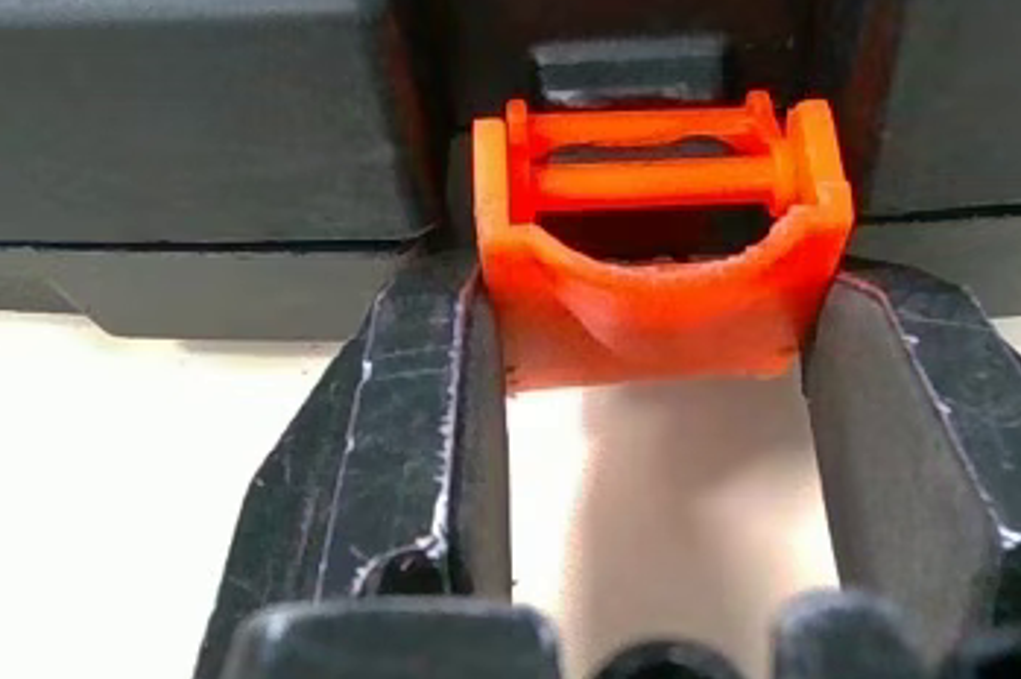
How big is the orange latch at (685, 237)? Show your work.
Actual span ≈ 2.8 cm
Edge pixels: (480, 247), (851, 230)
Span in the image = √((851 − 480)² + (247 − 230)²) = 371 px
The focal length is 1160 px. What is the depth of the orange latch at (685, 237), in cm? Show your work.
Distance from the camera = focal length × actual span ÷ span in the image = 1160 × 2.8 ÷ 371 = 8.8 cm
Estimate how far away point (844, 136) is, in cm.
9.0
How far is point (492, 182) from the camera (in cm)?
9.0
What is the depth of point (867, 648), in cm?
5.3
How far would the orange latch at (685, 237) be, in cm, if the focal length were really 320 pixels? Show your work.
Distance from the camera = focal length × actual span ÷ span in the image = 320 × 2.8 ÷ 371 = 2.4 cm
